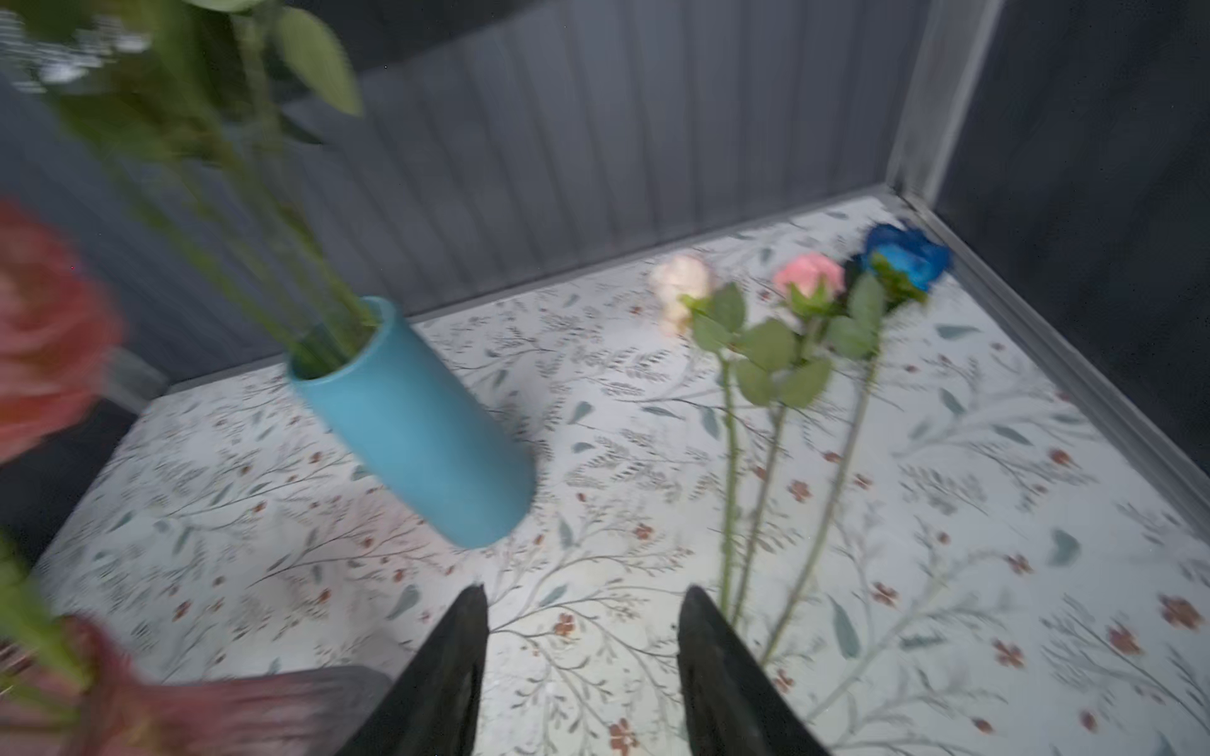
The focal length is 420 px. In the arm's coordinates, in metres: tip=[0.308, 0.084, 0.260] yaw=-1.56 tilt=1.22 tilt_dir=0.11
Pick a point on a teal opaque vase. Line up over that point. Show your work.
Teal opaque vase: pixel (392, 402)
Where the gripper would land: (693, 728)
Gap right in the picture: about -0.138 m
Gap up in the picture: about 0.130 m
Picture right, in the arm's axes = (cos(yaw), sin(yaw)) = (cos(-1.56), sin(-1.56)) = (0.011, -1.000)
Picture up, in the arm's axes = (-sin(yaw), cos(yaw)) = (1.000, 0.011)
Move = gap right * picture right + gap up * picture up = -0.138 * (0.011, -1.000) + 0.130 * (1.000, 0.011) = (0.128, 0.139) m
Target = tip + move = (0.308, 0.084) + (0.128, 0.139) = (0.436, 0.223) m
Length of the move = sqrt(0.128^2 + 0.139^2) = 0.189 m
Lined up to begin with (within 0.02 m)? 0.189 >= 0.02, so no
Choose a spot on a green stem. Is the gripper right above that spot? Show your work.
Green stem: pixel (728, 397)
Where the gripper would land: (693, 728)
Gap right in the picture: about 0.071 m
Gap up in the picture: about 0.225 m
Picture right, in the arm's axes = (cos(yaw), sin(yaw)) = (cos(-1.56), sin(-1.56)) = (0.011, -1.000)
Picture up, in the arm's axes = (-sin(yaw), cos(yaw)) = (1.000, 0.011)
Move = gap right * picture right + gap up * picture up = 0.071 * (0.011, -1.000) + 0.225 * (1.000, 0.011) = (0.226, -0.069) m
Target = tip + move = (0.308, 0.084) + (0.226, -0.069) = (0.534, 0.015) m
Length of the move = sqrt(0.226^2 + (-0.069)^2) = 0.236 m
Lined up (within 0.02 m)? 0.236 >= 0.02, so no
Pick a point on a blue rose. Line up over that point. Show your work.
Blue rose: pixel (914, 256)
Where the gripper would land: (693, 728)
Gap right in the picture: about 0.244 m
Gap up in the picture: about 0.291 m
Picture right, in the arm's axes = (cos(yaw), sin(yaw)) = (cos(-1.56), sin(-1.56)) = (0.011, -1.000)
Picture up, in the arm's axes = (-sin(yaw), cos(yaw)) = (1.000, 0.011)
Move = gap right * picture right + gap up * picture up = 0.244 * (0.011, -1.000) + 0.291 * (1.000, 0.011) = (0.294, -0.241) m
Target = tip + move = (0.308, 0.084) + (0.294, -0.241) = (0.602, -0.157) m
Length of the move = sqrt(0.294^2 + (-0.241)^2) = 0.380 m
Lined up to begin with (within 0.02 m)? 0.380 >= 0.02, so no
